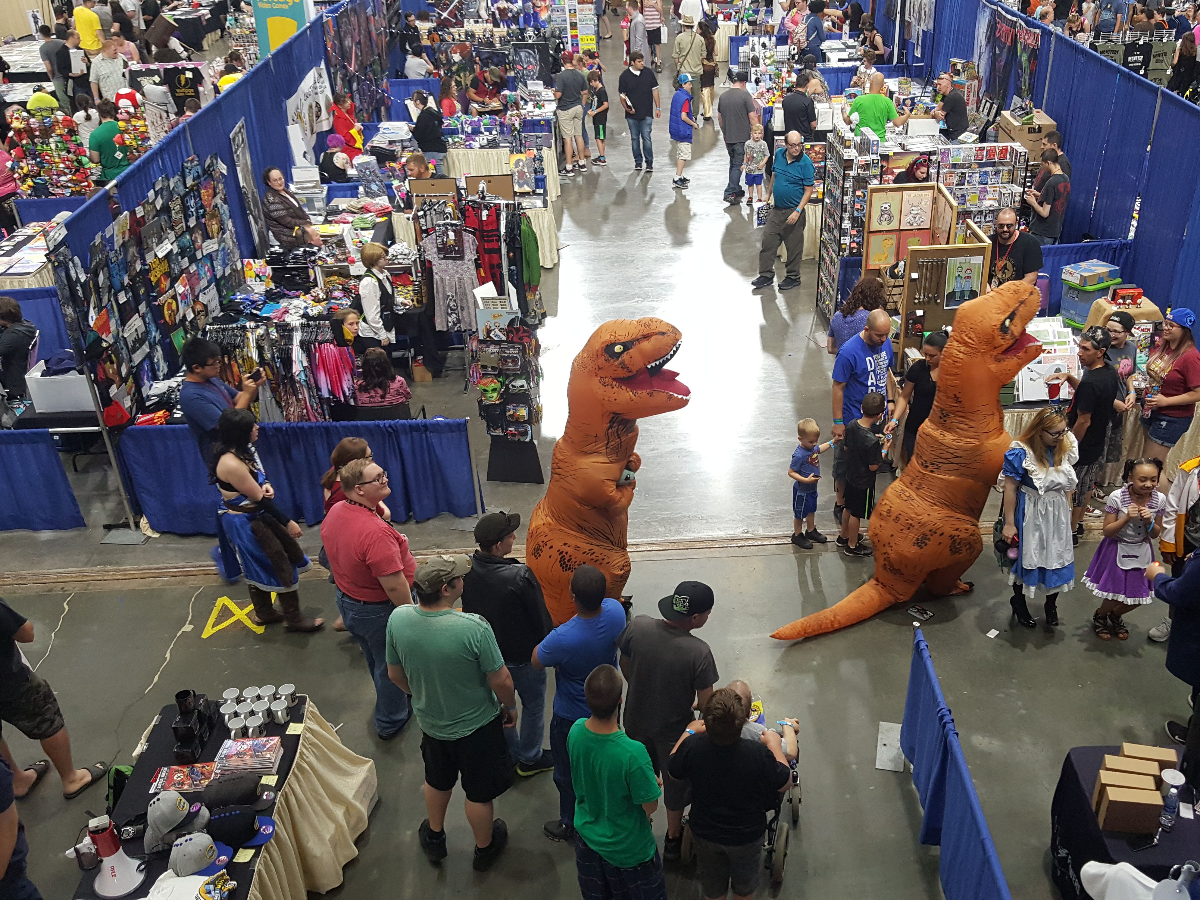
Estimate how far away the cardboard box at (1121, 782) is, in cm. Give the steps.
Edge pixels: (1091, 798), (1154, 780)
Physical size ~ 26.5 cm
Size in the image = sqrt((1154 - 1091)**2 + (798 - 780)**2) = 66 px
Focal length ~ 1040 px
Distance from the camera = focal length * physical size / size in the image = 1040 * 26.5 / 66 = 417.6 cm
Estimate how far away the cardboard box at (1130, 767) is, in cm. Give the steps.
Edge pixels: (1102, 760), (1160, 771)
Physical size ~ 24.4 cm
Size in the image = sqrt((1160 - 1102)**2 + (771 - 760)**2) = 59 px
Distance from the camera = focal length * physical size / size in the image = 1040 * 24.4 / 59 = 430.1 cm
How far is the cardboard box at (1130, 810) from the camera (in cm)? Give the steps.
Edge pixels: (1097, 810), (1162, 810)
Physical size ~ 25.9 cm
Size in the image = 1162 - 1097 = 65 px
Distance from the camera = focal length * physical size / size in the image = 1040 * 25.9 / 65 = 414.4 cm
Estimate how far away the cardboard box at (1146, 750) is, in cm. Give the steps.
Edge pixels: (1121, 749), (1177, 757)
Physical size ~ 24.3 cm
Size in the image = sqrt((1177 - 1121)**2 + (757 - 749)**2) = 57 px
Distance from the camera = focal length * physical size / size in the image = 1040 * 24.3 / 57 = 443.4 cm
